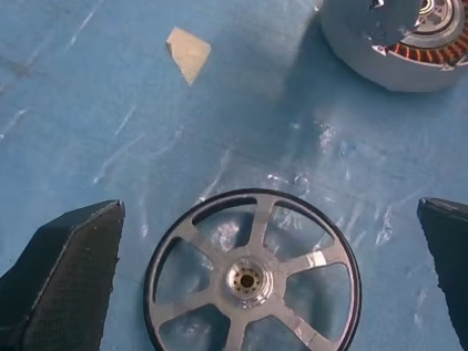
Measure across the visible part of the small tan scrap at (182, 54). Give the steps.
Physical span: about 2.3 cm
Edges: (167, 46), (203, 66)
Span in pixels = sqrt((203 - 167)^2 + (66 - 46)^2) = 41 px
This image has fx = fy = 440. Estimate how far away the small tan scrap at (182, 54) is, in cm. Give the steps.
Depth = focal length * physical span / span in pixels = 440 * 2.3 / 41 = 24.7 cm
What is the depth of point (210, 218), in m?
0.203
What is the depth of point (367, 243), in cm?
20.7
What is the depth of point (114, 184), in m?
0.205
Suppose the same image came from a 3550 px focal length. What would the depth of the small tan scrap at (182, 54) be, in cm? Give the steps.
Depth = focal length * physical span / span in pixels = 3550 * 2.3 / 41 = 199.1 cm
